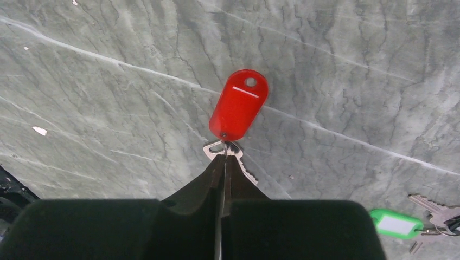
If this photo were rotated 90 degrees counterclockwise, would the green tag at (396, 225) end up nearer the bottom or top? top
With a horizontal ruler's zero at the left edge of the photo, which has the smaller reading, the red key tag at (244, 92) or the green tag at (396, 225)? the red key tag
